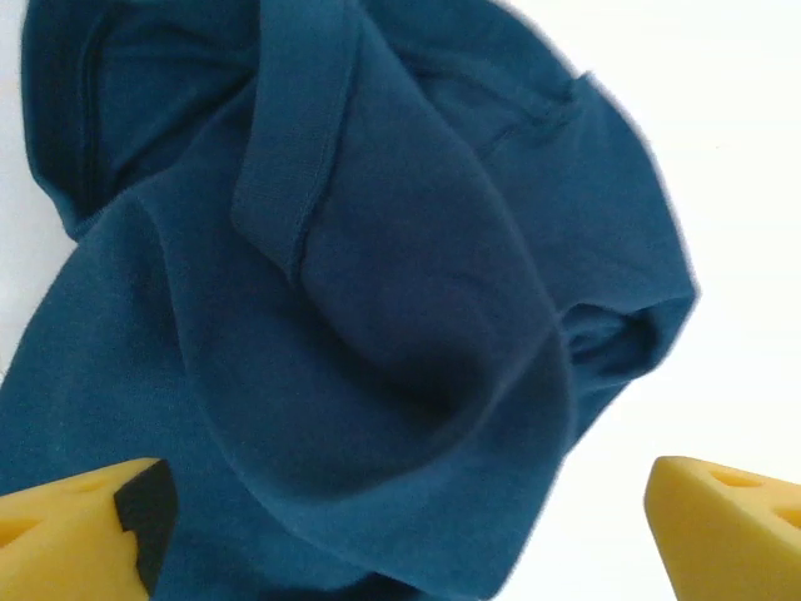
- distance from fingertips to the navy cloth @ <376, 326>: 0.04 m
